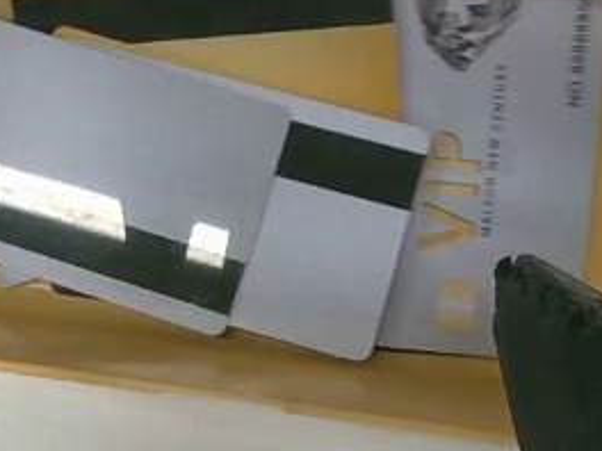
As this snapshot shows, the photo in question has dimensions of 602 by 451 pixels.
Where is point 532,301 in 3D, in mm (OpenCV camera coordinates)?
(31, 10, 136)

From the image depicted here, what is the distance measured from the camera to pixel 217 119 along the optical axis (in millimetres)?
220

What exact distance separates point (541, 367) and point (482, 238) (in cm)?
9.6

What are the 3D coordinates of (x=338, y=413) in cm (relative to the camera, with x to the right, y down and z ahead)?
(0.7, 3.8, 20.4)

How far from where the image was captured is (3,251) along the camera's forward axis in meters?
0.224

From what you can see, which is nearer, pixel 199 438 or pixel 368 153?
pixel 368 153

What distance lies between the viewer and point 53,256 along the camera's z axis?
224mm

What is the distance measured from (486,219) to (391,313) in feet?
0.099

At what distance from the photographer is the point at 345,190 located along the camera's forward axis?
0.727 ft

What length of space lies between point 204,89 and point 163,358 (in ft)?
0.198

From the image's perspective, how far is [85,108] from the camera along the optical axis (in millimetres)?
219

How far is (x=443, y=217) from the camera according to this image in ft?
0.739

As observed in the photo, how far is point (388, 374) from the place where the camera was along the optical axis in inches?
8.79

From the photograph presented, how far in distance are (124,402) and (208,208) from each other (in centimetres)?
5.7

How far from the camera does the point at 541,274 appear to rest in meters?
0.137

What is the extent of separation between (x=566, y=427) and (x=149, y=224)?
122 millimetres

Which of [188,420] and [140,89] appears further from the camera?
[188,420]

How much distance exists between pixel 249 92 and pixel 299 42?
16 millimetres

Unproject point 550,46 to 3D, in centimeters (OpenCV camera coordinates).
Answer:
(5.4, -4.0, 22.0)

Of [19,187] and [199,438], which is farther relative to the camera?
[199,438]

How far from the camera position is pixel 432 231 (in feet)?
0.740
